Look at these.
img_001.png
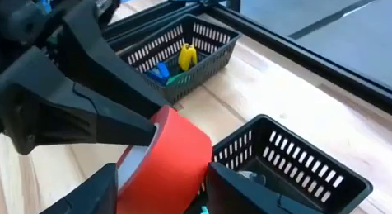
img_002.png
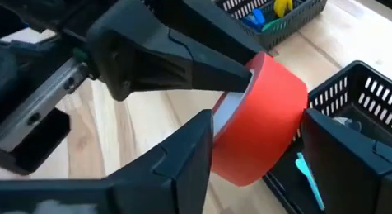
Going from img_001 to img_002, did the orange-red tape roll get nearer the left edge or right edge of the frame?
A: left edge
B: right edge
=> B: right edge
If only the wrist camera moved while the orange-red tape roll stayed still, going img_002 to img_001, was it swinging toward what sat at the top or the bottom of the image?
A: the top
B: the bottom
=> A: the top
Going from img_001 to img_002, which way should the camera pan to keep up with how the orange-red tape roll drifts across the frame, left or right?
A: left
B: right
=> B: right
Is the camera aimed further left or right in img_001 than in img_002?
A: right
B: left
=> A: right
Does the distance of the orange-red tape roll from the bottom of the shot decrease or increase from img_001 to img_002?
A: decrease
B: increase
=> B: increase
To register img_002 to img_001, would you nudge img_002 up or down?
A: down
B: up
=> A: down
